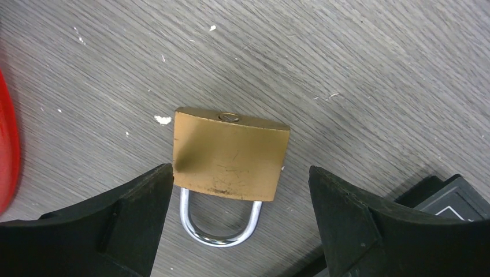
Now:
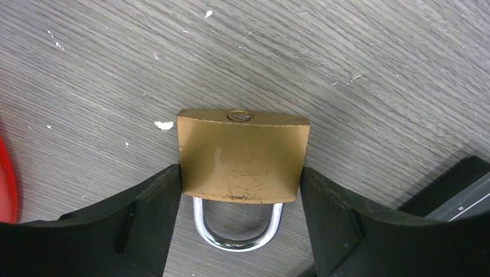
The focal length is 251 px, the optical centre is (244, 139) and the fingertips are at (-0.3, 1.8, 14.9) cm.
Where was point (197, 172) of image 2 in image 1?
[186, 164]
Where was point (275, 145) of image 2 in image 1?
[258, 145]
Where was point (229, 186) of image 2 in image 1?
[214, 180]
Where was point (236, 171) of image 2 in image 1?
[221, 166]
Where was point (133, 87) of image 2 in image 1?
[140, 83]
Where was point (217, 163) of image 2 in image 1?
[205, 156]
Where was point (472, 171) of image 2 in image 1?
[429, 187]
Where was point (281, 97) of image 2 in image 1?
[268, 105]
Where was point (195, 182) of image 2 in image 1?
[184, 173]
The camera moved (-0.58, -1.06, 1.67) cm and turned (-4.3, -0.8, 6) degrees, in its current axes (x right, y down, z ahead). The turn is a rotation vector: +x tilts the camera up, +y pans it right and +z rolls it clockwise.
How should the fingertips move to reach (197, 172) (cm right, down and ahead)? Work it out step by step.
Same point in image 1: (186, 164)
Lens distortion: small
Corrected for the turn = (186, 164) rotated by (4.3, 0.8, -6) degrees = (192, 151)
Shift in y = 151 − 172 = -21 px
Pixels from centre = 151 − 139 = 12 px
Depth = (focal length × move down − pixels from centre × move ahead) ÷ shift = (251 × (-1.06) − 12 × 1.67) ÷ (-21) = (-266.06 − 20.04) ÷ (-21) = -286.1 ÷ (-21) = 13.6 cm
Right of the camera = (x − centre x) × depth ÷ focal length = (197 − 244) × 13.6 ÷ 251 = -2.5 cm
Down from the camera = (y − centre y) × depth ÷ focal length = (172 − 139) × 13.6 ÷ 251 = 1.8 cm
From the fingertips = (right, down, depth) − fingertips = (-2.5, 1.8, 13.6) − (-0.3, 1.8, 14.9) = (-2.2, 0.0, -1.3) cm
Between the fingers? maybe
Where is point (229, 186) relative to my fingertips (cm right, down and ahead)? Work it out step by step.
Same point in image 1: (214, 180)
Lens distortion: small
Corrected for the turn = (214, 180) rotated by (4.3, 0.8, -6) degrees = (221, 164)
Shift in y = 164 − 186 = -22 px
Pixels from centre = 164 − 139 = 25 px
Depth = (focal length × move down − pixels from centre × move ahead) ÷ shift = (251 × (-1.06) − 25 × 1.67) ÷ (-22) = (-266.06 − 41.75) ÷ (-22) = -307.81 ÷ (-22) = 14.0 cm
Right of the camera = (x − centre x) × depth ÷ focal length = (229 − 244) × 14.0 ÷ 251 = -0.8 cm
Down from the camera = (y − centre y) × depth ÷ focal length = (186 − 139) × 14.0 ÷ 251 = 2.6 cm
From the fingertips = (right, down, depth) − fingertips = (-0.8, 2.6, 14.0) − (-0.3, 1.8, 14.9) = (-0.5, 0.8, -0.9) cm
Between the fingers? yes
